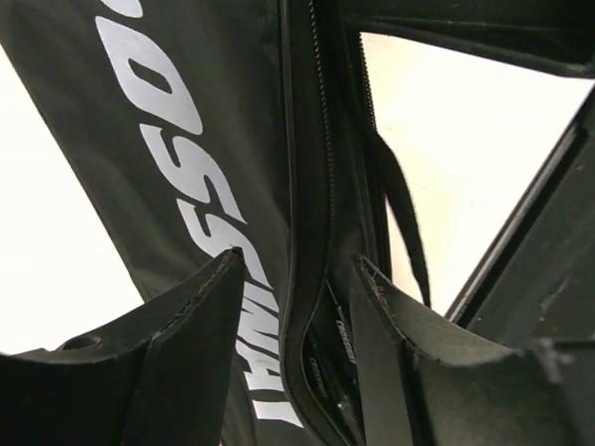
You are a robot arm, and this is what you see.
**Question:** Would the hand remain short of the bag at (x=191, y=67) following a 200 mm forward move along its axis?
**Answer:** nope

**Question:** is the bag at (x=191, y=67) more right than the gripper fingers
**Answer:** nope

